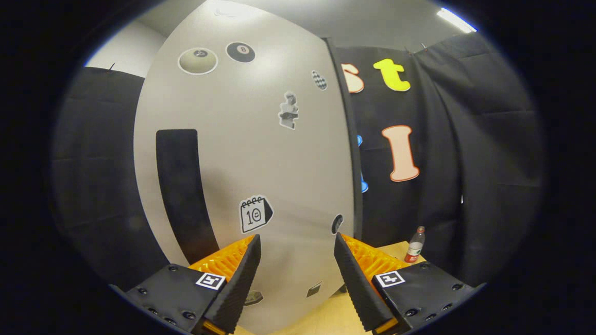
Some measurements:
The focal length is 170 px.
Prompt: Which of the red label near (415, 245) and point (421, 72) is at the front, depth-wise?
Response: red label near (415, 245)

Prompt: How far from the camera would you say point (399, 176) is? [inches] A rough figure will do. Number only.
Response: 26

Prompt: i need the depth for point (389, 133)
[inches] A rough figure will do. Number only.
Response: 27

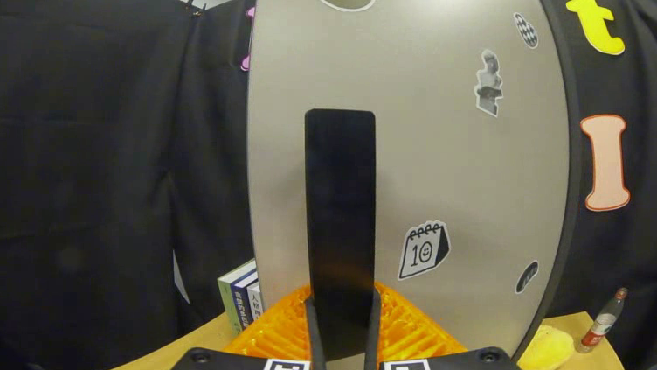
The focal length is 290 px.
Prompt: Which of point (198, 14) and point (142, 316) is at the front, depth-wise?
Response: point (142, 316)

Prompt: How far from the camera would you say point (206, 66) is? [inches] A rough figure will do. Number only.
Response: 37

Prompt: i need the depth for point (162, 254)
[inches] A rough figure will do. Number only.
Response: 36

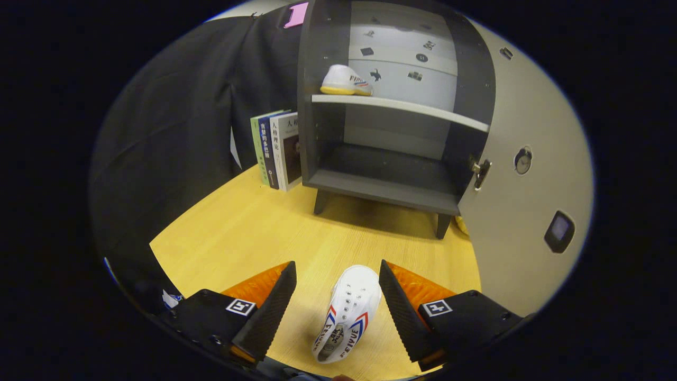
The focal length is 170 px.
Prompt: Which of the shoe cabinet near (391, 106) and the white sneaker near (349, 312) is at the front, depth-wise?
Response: white sneaker

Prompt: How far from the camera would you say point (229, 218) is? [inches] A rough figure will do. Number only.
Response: 14

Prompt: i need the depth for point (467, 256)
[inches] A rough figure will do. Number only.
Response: 11

